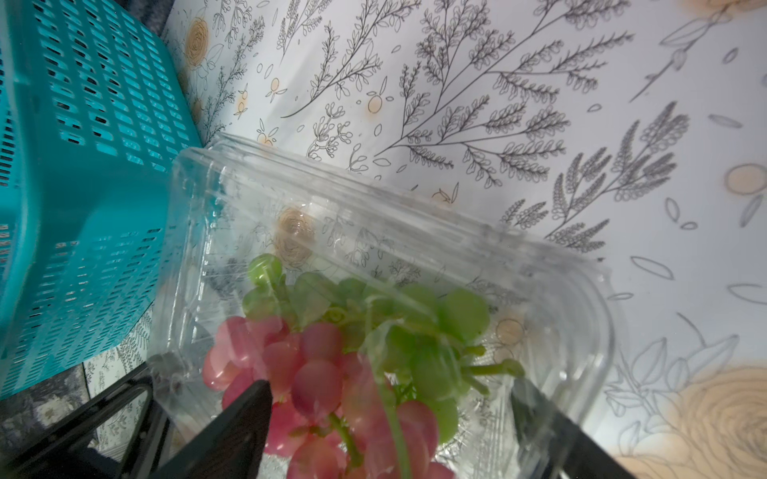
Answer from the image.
**Along the approach vector, what's the offset from the TCP to the container @ column 307, row 210 in cm? Answer in JSON.**
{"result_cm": 10.2}

**Along the approach vector, what's the offset from the TCP to the teal basket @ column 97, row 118 in cm? Answer in JSON.**
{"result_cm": 10.9}

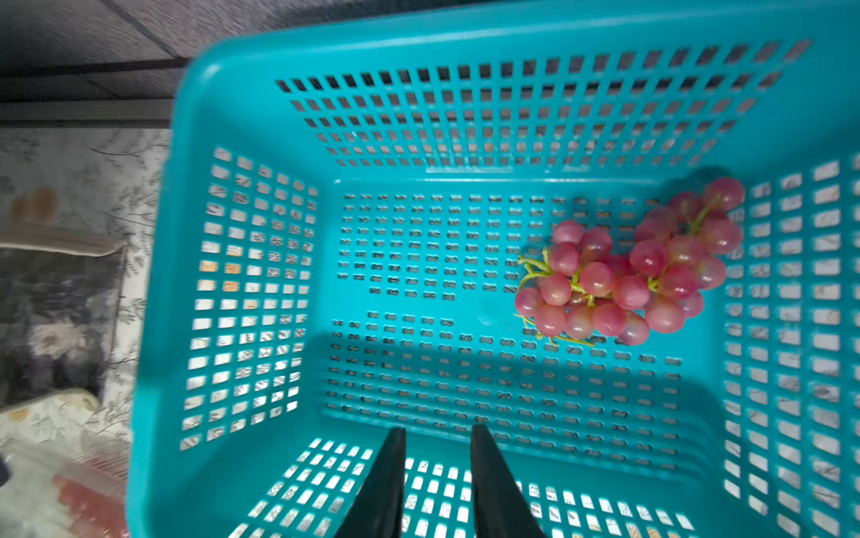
**Along the approach vector, what's the offset from the TCP to the teal basket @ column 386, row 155 in cm? Answer in JSON.**
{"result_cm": 17.4}

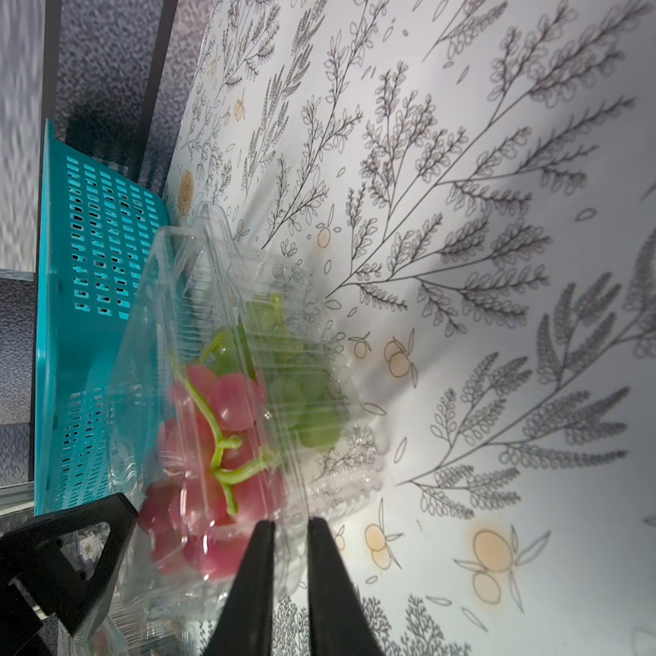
**Along the approach vector, what's the offset from the TCP to the teal basket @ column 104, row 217 in cm? Answer in JSON.**
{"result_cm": 23.0}

